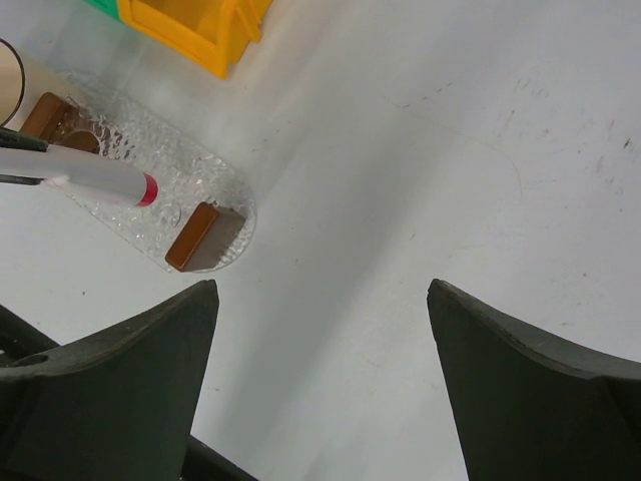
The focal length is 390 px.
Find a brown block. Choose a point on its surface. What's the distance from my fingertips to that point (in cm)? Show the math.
Where the fingertips would meet: at (322, 288), depth: about 14.9 cm
Brown block: at (212, 227), depth: about 32.5 cm
Forward = object depth - fingertip depth = 32.5 - 14.9 = 17.6 cm
Right of the fingertips: about -9.2 cm
Down from the fingertips: about -3.0 cm
Straight-line distance = sqrt(forward^2 + right^2 + down^2) = sqrt(17.6^2 + (-9.2)^2 + (-3.0)^2) = 20.1 cm
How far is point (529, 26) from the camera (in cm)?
37.1
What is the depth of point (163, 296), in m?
0.407
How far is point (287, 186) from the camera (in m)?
0.395
